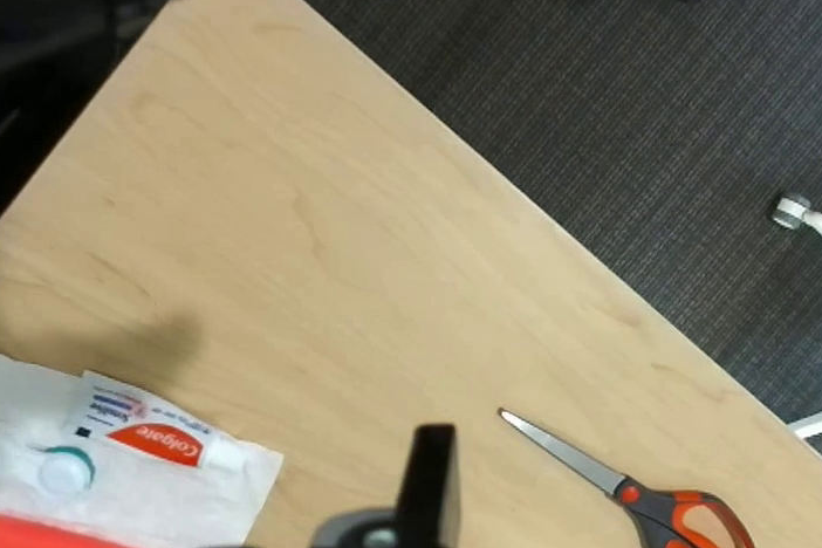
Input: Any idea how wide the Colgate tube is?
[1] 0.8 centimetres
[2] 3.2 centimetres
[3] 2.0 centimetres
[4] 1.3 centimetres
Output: [2]
